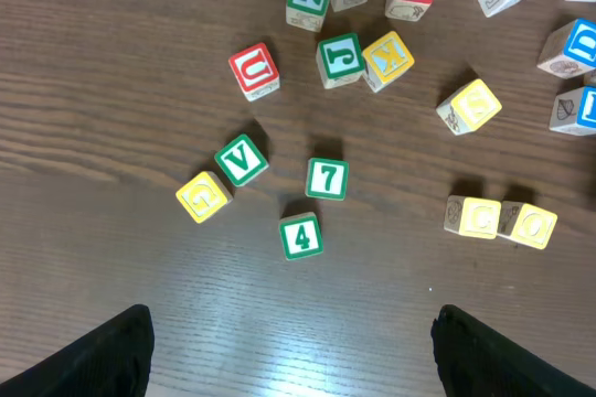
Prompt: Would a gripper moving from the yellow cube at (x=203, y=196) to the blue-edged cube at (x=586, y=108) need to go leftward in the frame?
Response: No

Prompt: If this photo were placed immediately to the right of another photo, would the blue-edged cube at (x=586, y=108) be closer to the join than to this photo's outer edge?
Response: No

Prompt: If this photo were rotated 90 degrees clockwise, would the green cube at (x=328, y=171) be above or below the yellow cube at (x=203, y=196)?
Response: Below

